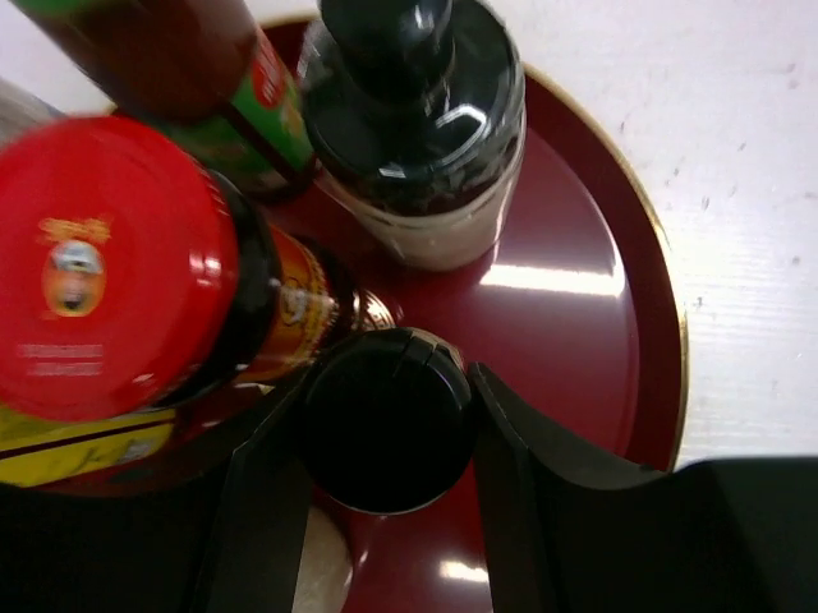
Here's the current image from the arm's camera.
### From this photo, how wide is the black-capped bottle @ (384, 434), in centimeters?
4.0 cm

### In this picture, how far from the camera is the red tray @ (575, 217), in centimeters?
22.5 cm

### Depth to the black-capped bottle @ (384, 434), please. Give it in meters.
0.108 m

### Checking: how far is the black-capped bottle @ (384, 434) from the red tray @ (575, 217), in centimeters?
15.7 cm

